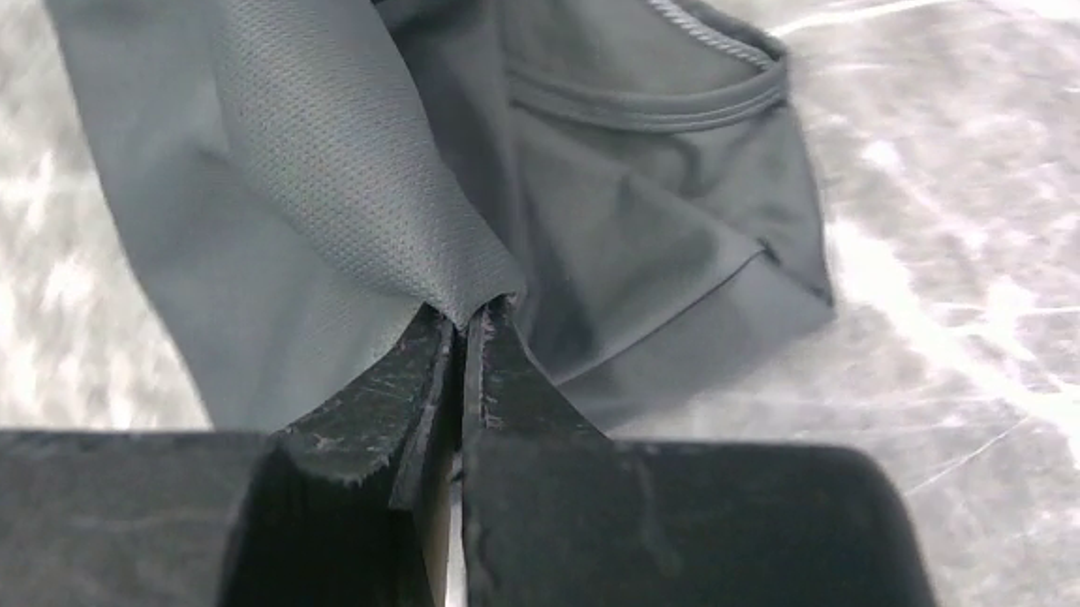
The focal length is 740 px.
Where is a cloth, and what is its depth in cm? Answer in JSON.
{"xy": [363, 106], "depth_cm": 13.9}
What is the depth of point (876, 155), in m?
0.216
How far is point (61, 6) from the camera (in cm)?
26.0
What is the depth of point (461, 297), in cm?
12.8
